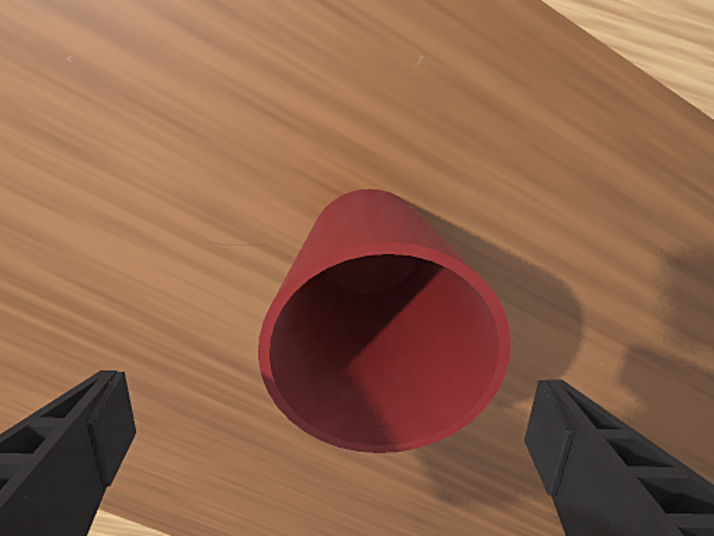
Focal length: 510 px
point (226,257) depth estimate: 20.8cm
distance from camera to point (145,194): 19.5cm
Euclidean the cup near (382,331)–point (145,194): 10.6cm
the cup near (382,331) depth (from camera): 19.2cm
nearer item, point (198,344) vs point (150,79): point (150,79)
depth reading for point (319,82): 18.1cm
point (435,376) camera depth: 16.3cm
